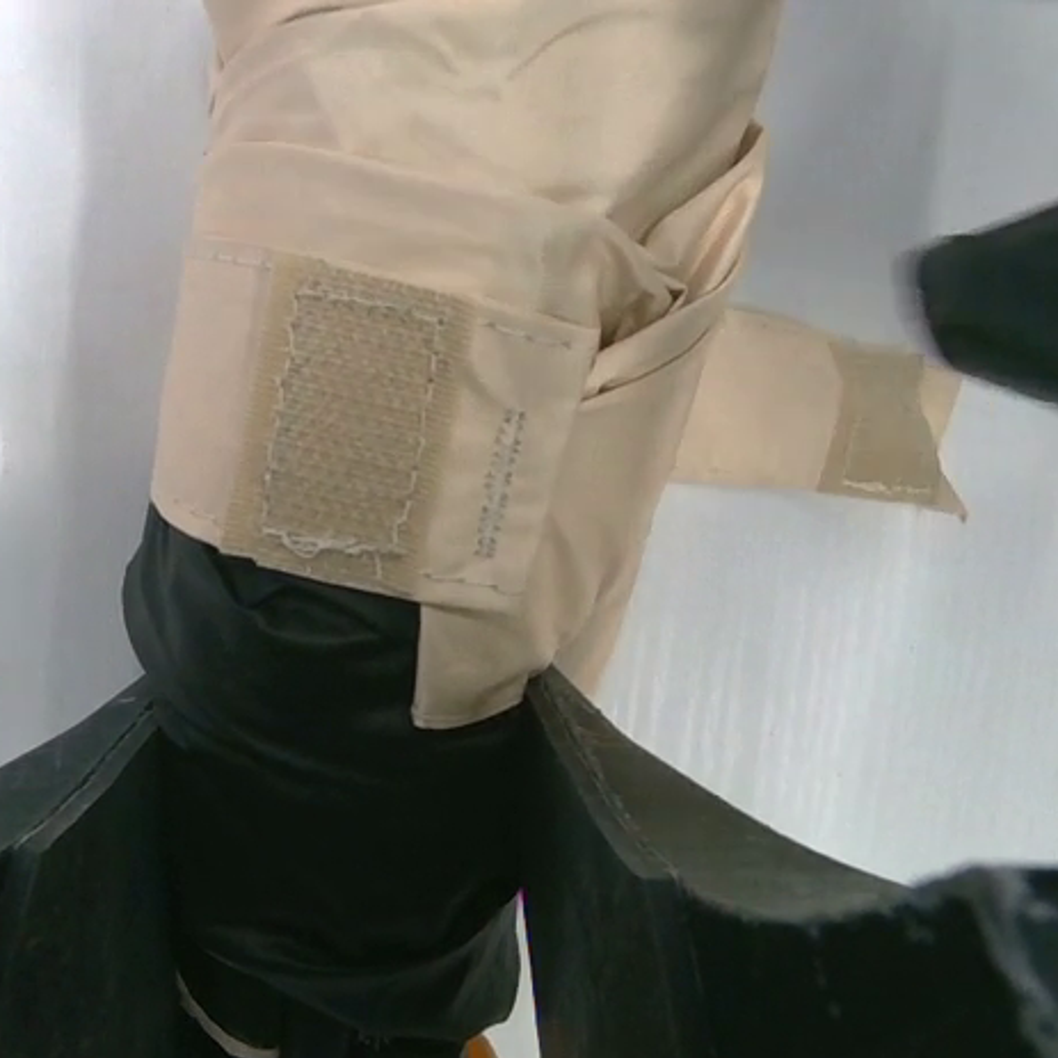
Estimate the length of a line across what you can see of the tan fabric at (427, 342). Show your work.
Actual span ≈ 5.8 cm
Opposite edges: (179, 314), (699, 374)
Apparent span = √((699 − 179)² + (374 − 314)²) = 523 px
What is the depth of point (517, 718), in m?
0.115
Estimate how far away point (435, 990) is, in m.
0.117
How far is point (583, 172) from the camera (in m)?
0.098
